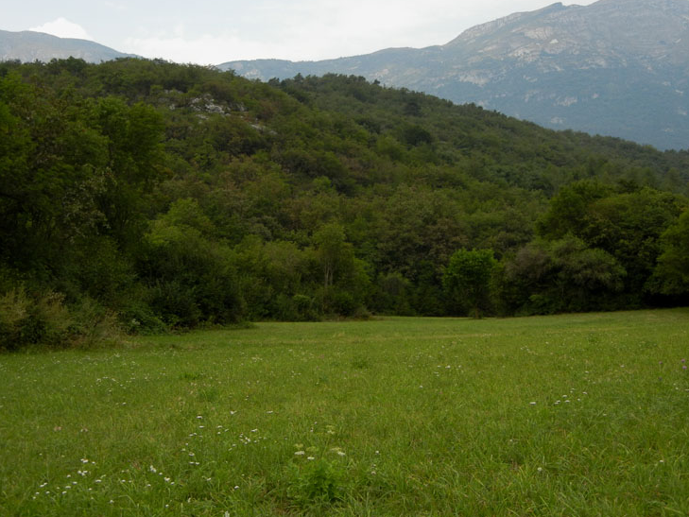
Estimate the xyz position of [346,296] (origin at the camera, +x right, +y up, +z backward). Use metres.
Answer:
(0.23, -4.52, -61.51)

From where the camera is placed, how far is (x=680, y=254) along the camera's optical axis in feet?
132

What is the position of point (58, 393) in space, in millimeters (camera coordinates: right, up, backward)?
(-5420, -2559, -9781)

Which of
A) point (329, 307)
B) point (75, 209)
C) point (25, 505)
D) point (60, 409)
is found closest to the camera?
point (25, 505)

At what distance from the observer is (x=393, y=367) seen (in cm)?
1183

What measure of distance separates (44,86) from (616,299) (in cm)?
5091

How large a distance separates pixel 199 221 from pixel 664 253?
2116 inches

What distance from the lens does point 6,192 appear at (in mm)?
24159

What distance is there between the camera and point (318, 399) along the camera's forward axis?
8388 mm

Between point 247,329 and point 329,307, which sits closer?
point 247,329

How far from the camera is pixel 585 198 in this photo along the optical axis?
58.2 meters

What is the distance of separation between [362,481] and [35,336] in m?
20.1

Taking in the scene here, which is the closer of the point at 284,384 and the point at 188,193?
the point at 284,384

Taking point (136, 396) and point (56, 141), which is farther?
point (56, 141)

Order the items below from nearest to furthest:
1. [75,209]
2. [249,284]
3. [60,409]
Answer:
1. [60,409]
2. [75,209]
3. [249,284]

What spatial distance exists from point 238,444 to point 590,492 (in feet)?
11.5

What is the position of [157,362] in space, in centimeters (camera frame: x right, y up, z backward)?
(-567, -315, -1564)

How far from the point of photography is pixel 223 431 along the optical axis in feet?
20.5

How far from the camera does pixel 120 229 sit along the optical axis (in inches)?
1341

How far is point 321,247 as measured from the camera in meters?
64.1

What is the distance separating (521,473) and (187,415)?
478 centimetres

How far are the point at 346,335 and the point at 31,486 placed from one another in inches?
984

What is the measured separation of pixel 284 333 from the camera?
31.9 meters
